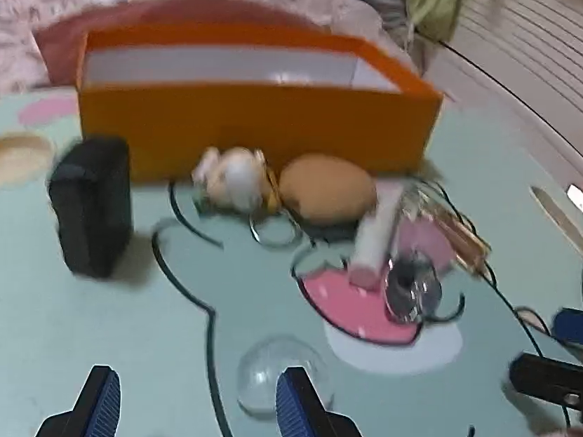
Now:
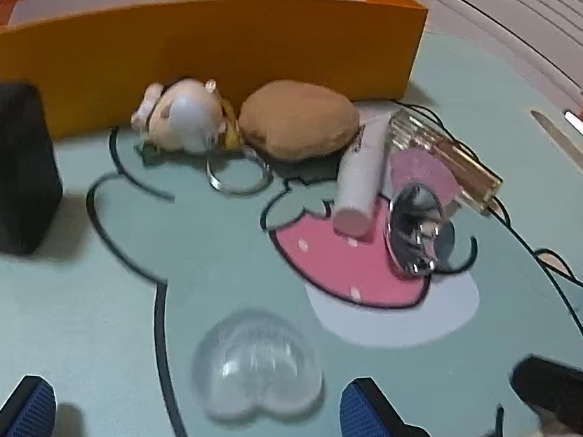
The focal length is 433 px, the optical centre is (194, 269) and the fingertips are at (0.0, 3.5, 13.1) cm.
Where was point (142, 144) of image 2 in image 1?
[200, 199]
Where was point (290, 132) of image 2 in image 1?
[319, 201]
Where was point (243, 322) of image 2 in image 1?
[275, 343]
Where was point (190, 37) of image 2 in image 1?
[242, 109]
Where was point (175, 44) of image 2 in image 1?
[230, 113]
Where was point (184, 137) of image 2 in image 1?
[235, 197]
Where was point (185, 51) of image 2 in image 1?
[237, 120]
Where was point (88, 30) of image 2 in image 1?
[165, 99]
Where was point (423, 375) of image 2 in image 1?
[410, 399]
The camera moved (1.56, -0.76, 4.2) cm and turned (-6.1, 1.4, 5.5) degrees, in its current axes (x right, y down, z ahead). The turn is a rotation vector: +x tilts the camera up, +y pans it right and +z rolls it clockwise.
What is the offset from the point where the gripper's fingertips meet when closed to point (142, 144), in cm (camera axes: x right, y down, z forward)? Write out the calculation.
Same point in image 1: (200, 199)
Lens distortion: small
Corrected for the turn = (200, 199) rotated by (6.1, -1.4, -5.5) degrees = (180, 151)
Disparity in x = 180 - 142 = 38 px
Pixels from centre = 180 - 194 = -14 px
Depth = (focal length * move right - pixels from centre * move ahead) / disparity = (433 * 1.56 - (-14) * 4.2) / 38 = (675.48 - (-58.8)) / 38 = 734.28 / 38 = 19.3 cm
Right of the camera: about -2.4 cm
Down from the camera: about -5.8 cm
Offset = (right, down, depth) - fingertips = (-2.4, -5.8, 19.3) - (0.0, 3.5, 13.1) = (-2.4, -9.3, 6.2) cm
Between the fingers? no
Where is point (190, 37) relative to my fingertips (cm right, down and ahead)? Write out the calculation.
Same point in image 1: (242, 109)
Lens distortion: too large to triangulate
Estimated depth: about 17.9 cm
Right of the camera: about -0.2 cm
Down from the camera: about -10.7 cm
Offset = (right, down, depth) - fingertips = (-0.2, -10.7, 17.9) - (0.0, 3.5, 13.1) = (-0.2, -14.2, 4.8) cm
Between the fingers? no
